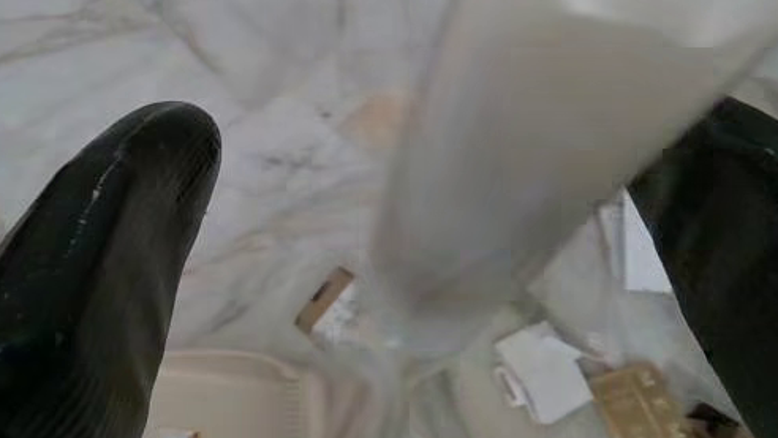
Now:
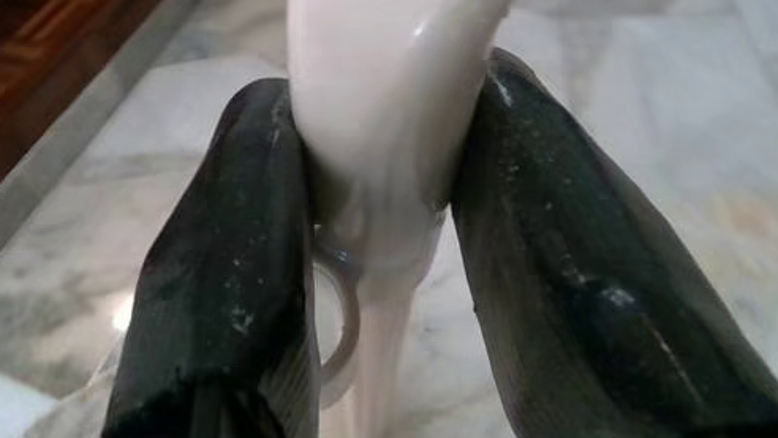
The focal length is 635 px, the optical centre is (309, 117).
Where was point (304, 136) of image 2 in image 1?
moved
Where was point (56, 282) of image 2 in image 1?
out of view
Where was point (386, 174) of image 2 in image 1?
moved
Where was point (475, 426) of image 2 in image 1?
[222, 281]
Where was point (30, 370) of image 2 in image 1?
out of view
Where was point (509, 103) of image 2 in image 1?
on the gripper
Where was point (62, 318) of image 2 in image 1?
out of view
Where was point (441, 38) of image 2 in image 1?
moved
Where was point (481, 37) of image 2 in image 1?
on the gripper
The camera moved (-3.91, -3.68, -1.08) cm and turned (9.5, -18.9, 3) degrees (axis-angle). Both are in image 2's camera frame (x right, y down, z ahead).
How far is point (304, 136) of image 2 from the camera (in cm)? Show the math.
Same point in image 1: it moved, so can't triangulate
Depth by eye ≈ 7.5 cm
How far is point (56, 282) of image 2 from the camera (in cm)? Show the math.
Same point in image 1: out of view, so can't triangulate
Depth by eye ≈ 105.0 cm
